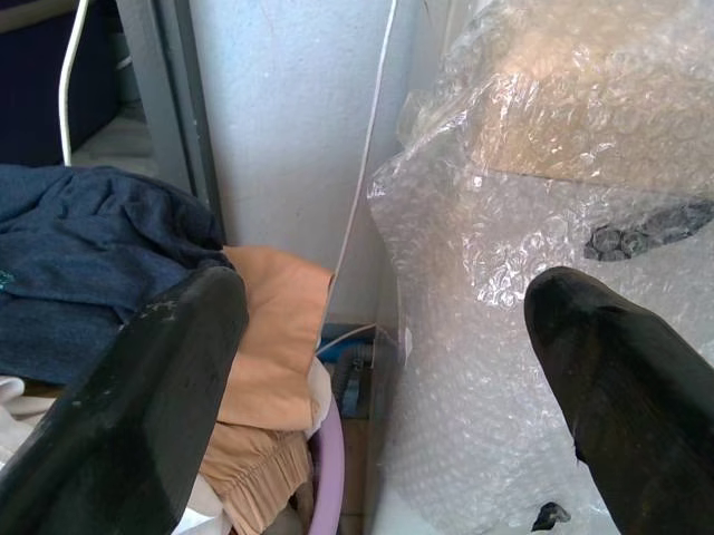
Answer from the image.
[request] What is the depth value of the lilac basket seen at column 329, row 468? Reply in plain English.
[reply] It's roughly 289 mm from the lens.
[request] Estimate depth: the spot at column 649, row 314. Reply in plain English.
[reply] Around 76 mm.
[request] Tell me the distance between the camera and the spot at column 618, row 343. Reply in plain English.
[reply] Maybe 70 mm.
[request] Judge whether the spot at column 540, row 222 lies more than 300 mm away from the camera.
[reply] No.
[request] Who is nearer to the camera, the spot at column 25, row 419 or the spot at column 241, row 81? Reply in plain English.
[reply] The spot at column 25, row 419, it seems.
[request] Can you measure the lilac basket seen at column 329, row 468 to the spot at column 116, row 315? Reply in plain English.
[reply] My estimate is 157 mm.
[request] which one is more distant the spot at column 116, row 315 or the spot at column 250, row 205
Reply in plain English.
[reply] I'd go with the spot at column 250, row 205.
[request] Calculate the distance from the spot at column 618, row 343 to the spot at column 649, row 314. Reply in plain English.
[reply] Straight line: 10 mm.
